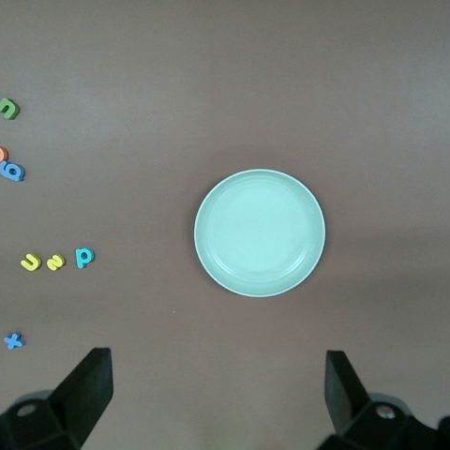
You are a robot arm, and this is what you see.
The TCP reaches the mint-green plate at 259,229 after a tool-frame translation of 35 millimetres right, 8 millimetres up and 408 millimetres forward.
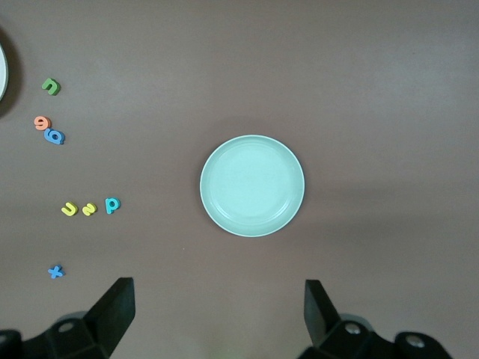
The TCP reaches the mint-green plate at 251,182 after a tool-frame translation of 35 millimetres right, 8 millimetres up and 408 millimetres forward.
